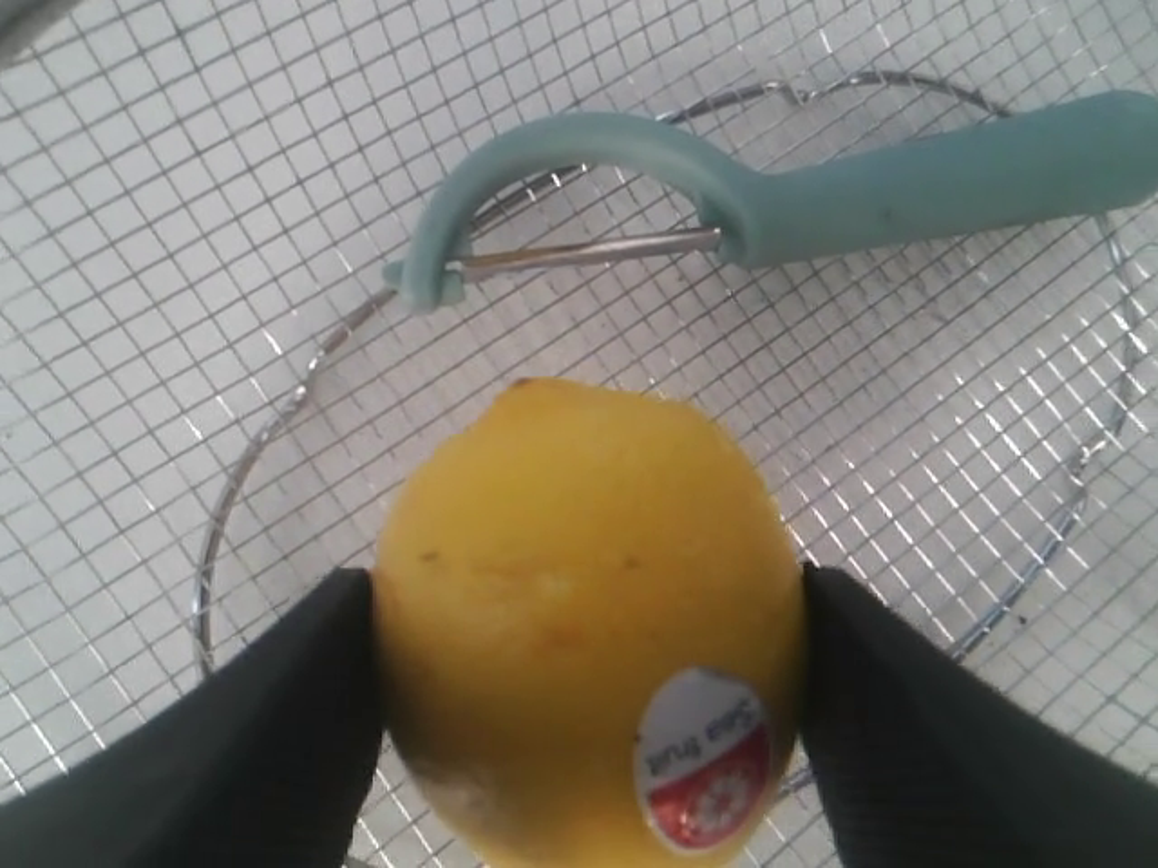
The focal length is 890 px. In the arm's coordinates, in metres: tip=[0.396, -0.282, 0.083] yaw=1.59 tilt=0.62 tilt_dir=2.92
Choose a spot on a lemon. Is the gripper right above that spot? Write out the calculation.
Lemon: pixel (588, 613)
Spot straight below the gripper: (588, 632)
Offset right in the picture ≈ -0.005 m
Offset up in the picture ≈ 0.003 m
Picture right, in the arm's axes = (cos(yaw), sin(yaw)) = (cos(1.59), sin(1.59)) = (-0.019, 1.000)
Picture up, in the arm's axes = (-sin(yaw), cos(yaw)) = (-1.000, -0.019)
Move = offset right * picture right + offset up * picture up = -0.005 * (-0.019, 1.000) + 0.003 * (-1.000, -0.019) = (-0.003, -0.005) m
New position = tip + move = (0.396, -0.282) + (-0.003, -0.005) = (0.393, -0.287) m
Length of the move = sqrt((-0.003)^2 + (-0.005)^2) = 0.006 m
Lined up (within 0.02 m)? 0.006 < 0.02, so yes
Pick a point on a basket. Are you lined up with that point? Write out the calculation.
Basket: pixel (147, 272)
Spot straight below the gripper: (588, 632)
Offset right in the picture ≈ -0.068 m
Offset up in the picture ≈ 0.056 m
Picture right, in the arm's axes = (cos(yaw), sin(yaw)) = (cos(1.59), sin(1.59)) = (-0.019, 1.000)
Picture up, in the arm's axes = (-sin(yaw), cos(yaw)) = (-1.000, -0.019)
Move = offset right * picture right + offset up * picture up = -0.068 * (-0.019, 1.000) + 0.056 * (-1.000, -0.019) = (-0.055, -0.069) m
New position = tip + move = (0.396, -0.282) + (-0.055, -0.069) = (0.341, -0.351) m
Length of the move = sqrt((-0.055)^2 + (-0.069)^2) = 0.088 m
Lined up (within 0.02 m)? 0.088 >= 0.02, so no
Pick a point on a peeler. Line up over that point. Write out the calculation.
Peeler: pixel (871, 192)
Spot straight below the gripper: (588, 632)
Offset right in the picture ≈ 0.059 m
Offset up in the picture ≈ 0.081 m
Picture right, in the arm's axes = (cos(yaw), sin(yaw)) = (cos(1.59), sin(1.59)) = (-0.019, 1.000)
Picture up, in the arm's axes = (-sin(yaw), cos(yaw)) = (-1.000, -0.019)
Move = offset right * picture right + offset up * picture up = 0.059 * (-0.019, 1.000) + 0.081 * (-1.000, -0.019) = (-0.082, 0.057) m
New position = tip + move = (0.396, -0.282) + (-0.082, 0.057) = (0.314, -0.225) m
Length of the move = sqrt((-0.082)^2 + 0.057^2) = 0.100 m
Already lined up (within 0.02 m)? 0.100 >= 0.02, so no
